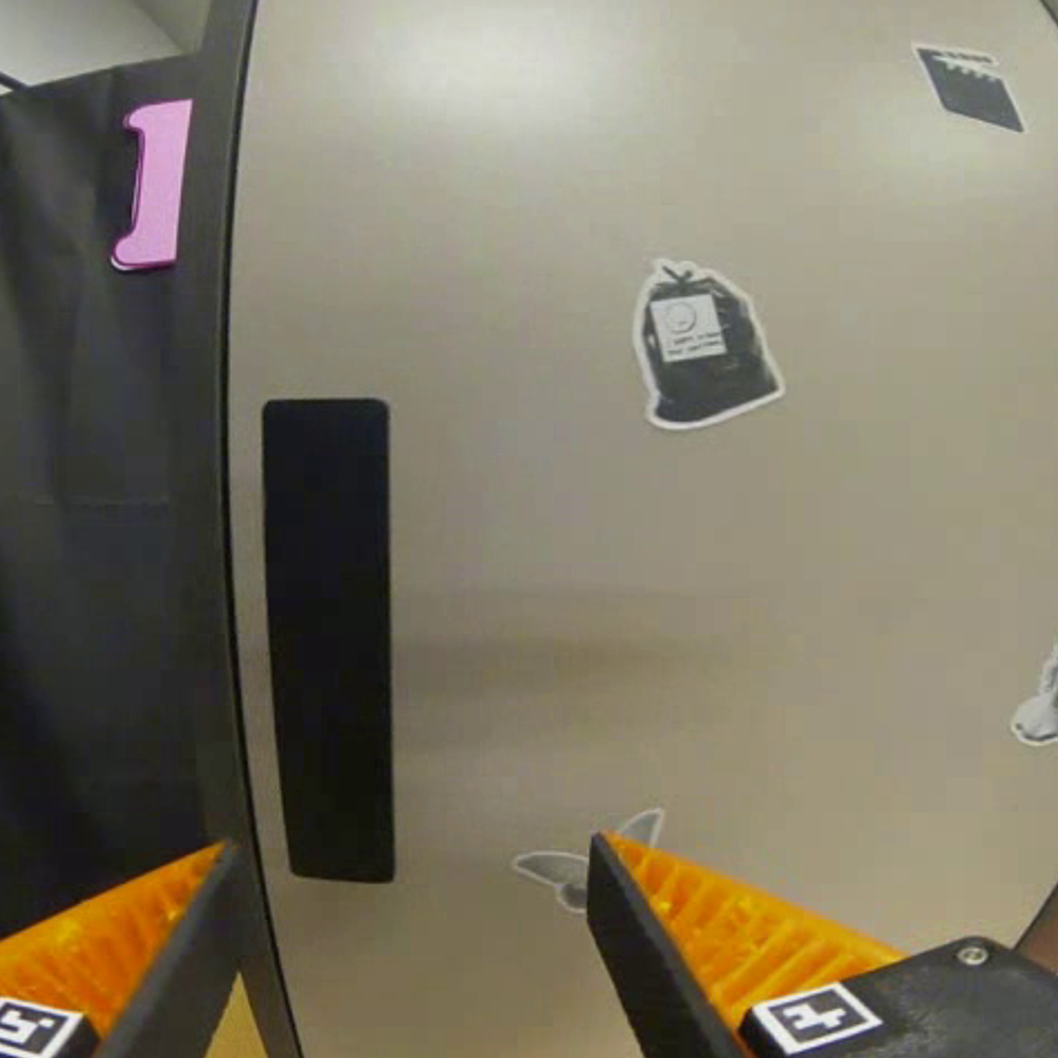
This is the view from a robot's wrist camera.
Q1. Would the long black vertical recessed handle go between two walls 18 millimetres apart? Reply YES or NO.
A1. NO

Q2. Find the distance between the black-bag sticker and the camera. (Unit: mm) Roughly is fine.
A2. ~185 millimetres

